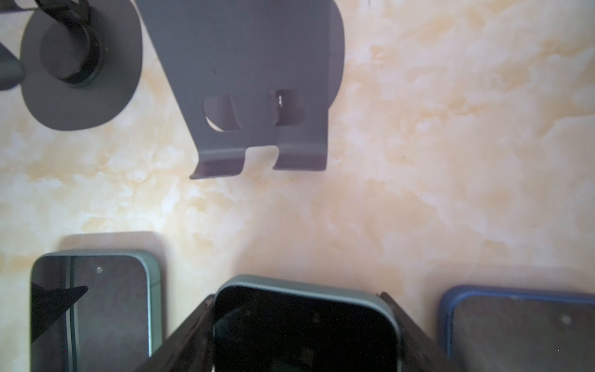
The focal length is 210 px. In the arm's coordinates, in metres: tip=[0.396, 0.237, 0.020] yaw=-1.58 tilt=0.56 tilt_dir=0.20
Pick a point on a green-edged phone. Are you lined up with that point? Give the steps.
Green-edged phone: at (93, 309)
Spot straight below the gripper: (293, 305)
Gap right in the image ≈ -0.103 m
Gap up in the image ≈ -0.007 m
Image right, in the arm's axes = (cos(yaw), sin(yaw)) = (cos(-1.58), sin(-1.58)) = (-0.009, -1.000)
Image up, in the arm's axes = (-sin(yaw), cos(yaw)) = (1.000, -0.009)
Move = gap right · image right + gap up · image up = -0.103 · (-0.009, -1.000) + (-0.007) · (1.000, -0.009) = (-0.006, 0.103) m
New position = tip + move = (0.396, 0.237) + (-0.006, 0.103) = (0.390, 0.340) m
Length of the move = √((-0.006)² + 0.103²) = 0.103 m
Lined up (within 0.02 m)? 0.103 ≥ 0.02, so no
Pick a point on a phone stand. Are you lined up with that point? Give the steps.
Phone stand: at (257, 81)
Spot straight below the gripper: (293, 305)
Gap right in the image ≈ -0.009 m
Gap up in the image ≈ 0.084 m
Image right, in the arm's axes = (cos(yaw), sin(yaw)) = (cos(-1.58), sin(-1.58)) = (-0.009, -1.000)
Image up, in the arm's axes = (-sin(yaw), cos(yaw)) = (1.000, -0.009)
Move = gap right · image right + gap up · image up = -0.009 · (-0.009, -1.000) + 0.084 · (1.000, -0.009) = (0.084, 0.008) m
New position = tip + move = (0.396, 0.237) + (0.084, 0.008) = (0.480, 0.245) m
Length of the move = √(0.084² + 0.008²) = 0.084 m
Lined up (within 0.02 m)? 0.084 ≥ 0.02, so no
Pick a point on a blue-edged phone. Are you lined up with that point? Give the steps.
Blue-edged phone: at (521, 329)
Spot straight below the gripper: (293, 305)
Gap right in the image ≈ 0.091 m
Gap up in the image ≈ -0.004 m
Image right, in the arm's axes = (cos(yaw), sin(yaw)) = (cos(-1.58), sin(-1.58)) = (-0.009, -1.000)
Image up, in the arm's axes = (-sin(yaw), cos(yaw)) = (1.000, -0.009)
Move = gap right · image right + gap up · image up = 0.091 · (-0.009, -1.000) + (-0.004) · (1.000, -0.009) = (-0.005, -0.091) m
New position = tip + move = (0.396, 0.237) + (-0.005, -0.091) = (0.391, 0.146) m
Length of the move = √((-0.005)² + (-0.091)²) = 0.091 m
Lined up (within 0.02 m)? 0.091 ≥ 0.02, so no
